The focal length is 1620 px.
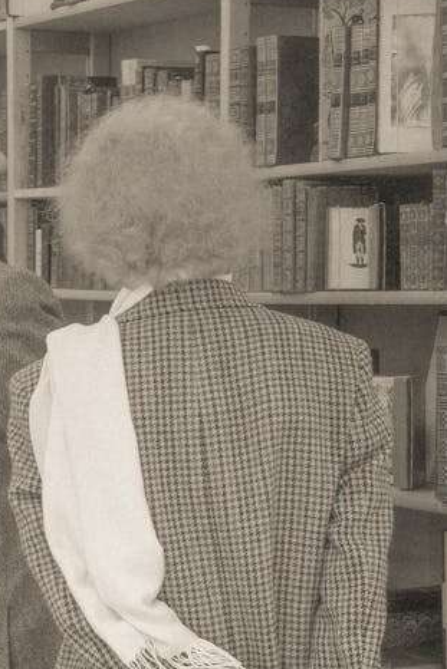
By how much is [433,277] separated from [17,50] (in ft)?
4.64

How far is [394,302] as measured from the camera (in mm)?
2565

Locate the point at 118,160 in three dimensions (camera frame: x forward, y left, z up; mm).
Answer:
(1649, 107, 178)

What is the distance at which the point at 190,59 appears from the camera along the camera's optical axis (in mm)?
3349

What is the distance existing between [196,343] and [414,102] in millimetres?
1089

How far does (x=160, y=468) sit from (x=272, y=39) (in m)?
1.34

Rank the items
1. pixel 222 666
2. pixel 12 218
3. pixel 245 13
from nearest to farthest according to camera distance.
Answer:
pixel 222 666 < pixel 245 13 < pixel 12 218

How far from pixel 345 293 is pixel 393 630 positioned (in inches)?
22.1

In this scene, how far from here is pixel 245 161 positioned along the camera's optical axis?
169 centimetres

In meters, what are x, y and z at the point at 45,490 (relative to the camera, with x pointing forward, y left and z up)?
(1.60, 0.18, -0.15)

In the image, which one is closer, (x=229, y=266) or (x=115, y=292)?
(x=229, y=266)

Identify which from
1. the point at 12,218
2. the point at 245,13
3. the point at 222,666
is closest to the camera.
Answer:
the point at 222,666

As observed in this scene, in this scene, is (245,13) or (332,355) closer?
(332,355)

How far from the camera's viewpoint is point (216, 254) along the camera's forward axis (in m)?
1.65

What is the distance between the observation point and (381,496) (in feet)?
5.29

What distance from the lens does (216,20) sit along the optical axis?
11.1 ft

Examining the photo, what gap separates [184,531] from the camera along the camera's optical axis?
1.57 metres

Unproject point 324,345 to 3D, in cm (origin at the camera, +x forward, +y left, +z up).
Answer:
(160, -10, -1)

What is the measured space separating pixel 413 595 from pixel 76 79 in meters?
1.38

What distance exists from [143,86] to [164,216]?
63.3 inches

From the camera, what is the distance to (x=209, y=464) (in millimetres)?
1575

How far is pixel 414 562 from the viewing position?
2.90 meters
